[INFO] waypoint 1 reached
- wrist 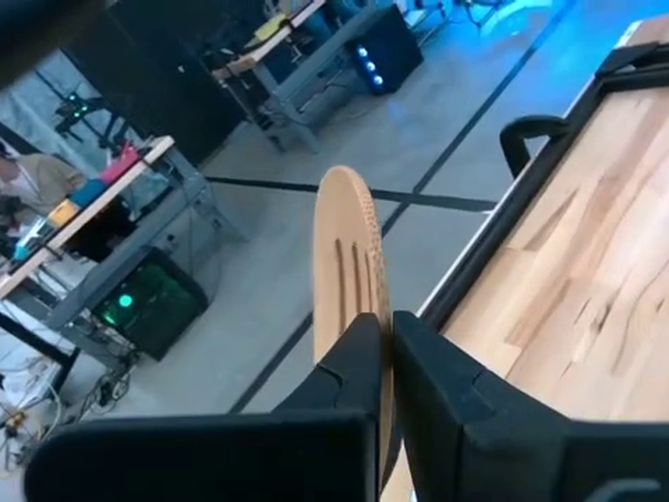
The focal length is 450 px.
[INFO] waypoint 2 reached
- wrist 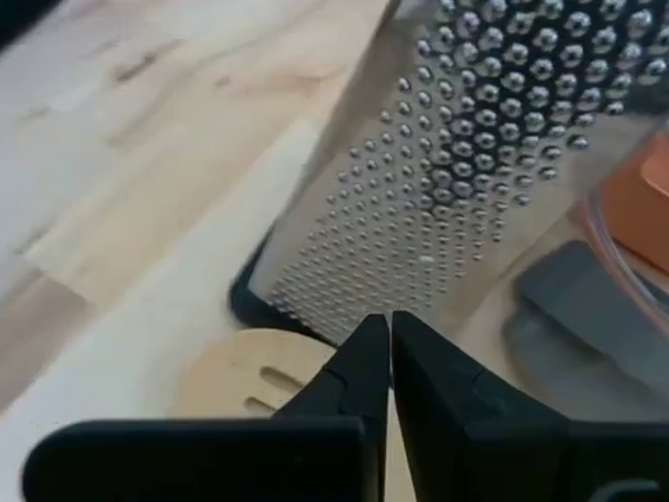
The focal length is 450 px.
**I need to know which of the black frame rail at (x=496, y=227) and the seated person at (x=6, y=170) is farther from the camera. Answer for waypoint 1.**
For the black frame rail at (x=496, y=227) versus the seated person at (x=6, y=170), the deeper object is the seated person.

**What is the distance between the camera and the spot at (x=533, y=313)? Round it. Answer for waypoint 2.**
Relative to the camera, the spot at (x=533, y=313) sits at a depth of 22cm.

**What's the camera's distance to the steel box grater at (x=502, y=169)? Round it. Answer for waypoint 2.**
Along the camera's viewing axis, the steel box grater at (x=502, y=169) is 10cm out.

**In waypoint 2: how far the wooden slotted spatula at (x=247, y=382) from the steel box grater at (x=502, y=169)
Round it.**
The distance separating the wooden slotted spatula at (x=247, y=382) and the steel box grater at (x=502, y=169) is roughly 12cm.

